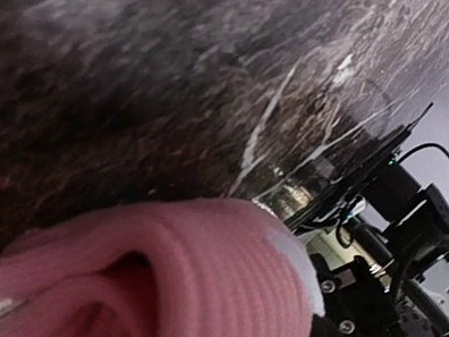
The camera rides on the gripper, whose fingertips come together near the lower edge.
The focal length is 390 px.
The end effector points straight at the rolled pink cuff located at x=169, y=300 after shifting 1.4 cm left and 3.3 cm up.
